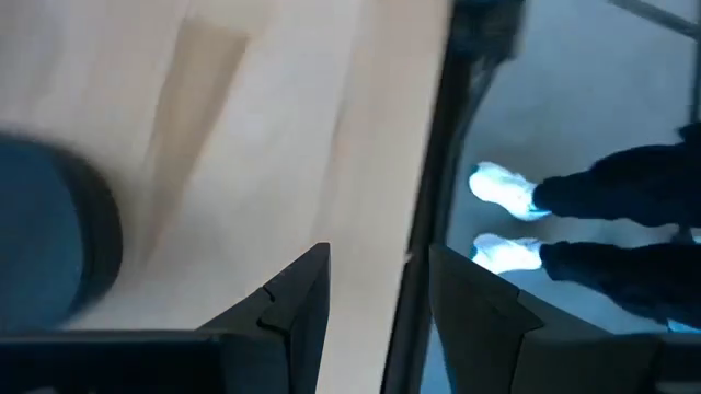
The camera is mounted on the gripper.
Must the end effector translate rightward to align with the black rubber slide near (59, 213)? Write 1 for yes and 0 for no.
0
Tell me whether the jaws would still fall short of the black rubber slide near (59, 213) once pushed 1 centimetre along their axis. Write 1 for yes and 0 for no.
1
